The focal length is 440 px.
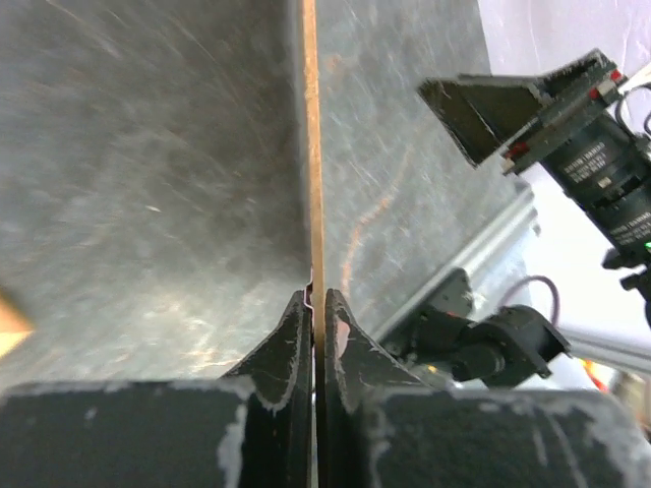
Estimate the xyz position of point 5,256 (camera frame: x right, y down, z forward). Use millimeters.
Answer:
(-191, 8, 260)

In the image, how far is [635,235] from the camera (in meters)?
0.311

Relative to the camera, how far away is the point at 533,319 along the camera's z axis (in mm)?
427

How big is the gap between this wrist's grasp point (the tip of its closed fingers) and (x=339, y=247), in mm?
282

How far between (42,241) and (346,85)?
28.4cm

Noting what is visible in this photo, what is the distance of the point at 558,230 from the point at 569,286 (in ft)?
0.326

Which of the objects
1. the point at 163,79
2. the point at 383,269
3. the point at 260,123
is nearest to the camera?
the point at 163,79

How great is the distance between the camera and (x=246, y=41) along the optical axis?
0.344 metres

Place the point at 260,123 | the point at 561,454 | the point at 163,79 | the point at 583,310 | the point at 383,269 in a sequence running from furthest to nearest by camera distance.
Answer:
the point at 583,310, the point at 383,269, the point at 260,123, the point at 163,79, the point at 561,454

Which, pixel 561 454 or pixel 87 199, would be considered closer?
pixel 561 454

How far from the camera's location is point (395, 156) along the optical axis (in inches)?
18.44

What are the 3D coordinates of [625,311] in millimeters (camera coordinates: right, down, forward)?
(448, 101, 652)

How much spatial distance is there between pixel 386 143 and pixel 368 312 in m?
0.178

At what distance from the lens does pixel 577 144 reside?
0.305 m

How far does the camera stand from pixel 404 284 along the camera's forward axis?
1.641 ft

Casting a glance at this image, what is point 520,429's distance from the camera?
0.032m

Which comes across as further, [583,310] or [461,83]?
[583,310]

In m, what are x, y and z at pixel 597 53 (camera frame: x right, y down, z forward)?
(0.162, -0.114, 0.260)

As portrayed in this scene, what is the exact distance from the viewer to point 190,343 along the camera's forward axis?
342mm

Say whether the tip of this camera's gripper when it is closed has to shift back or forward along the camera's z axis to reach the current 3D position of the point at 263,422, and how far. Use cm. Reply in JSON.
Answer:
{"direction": "back", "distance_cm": 10.8}

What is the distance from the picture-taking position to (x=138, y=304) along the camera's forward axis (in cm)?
31.4

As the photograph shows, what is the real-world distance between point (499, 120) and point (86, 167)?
27.9cm

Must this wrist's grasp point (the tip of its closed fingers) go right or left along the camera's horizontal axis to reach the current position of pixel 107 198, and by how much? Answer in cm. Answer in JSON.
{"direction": "left", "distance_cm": 14.4}

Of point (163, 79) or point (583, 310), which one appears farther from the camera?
point (583, 310)

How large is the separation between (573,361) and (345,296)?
22.3 centimetres

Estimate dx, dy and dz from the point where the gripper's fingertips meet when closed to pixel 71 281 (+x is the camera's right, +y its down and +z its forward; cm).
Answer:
(-16.3, 0.5, 13.5)

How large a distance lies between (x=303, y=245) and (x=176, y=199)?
125 millimetres
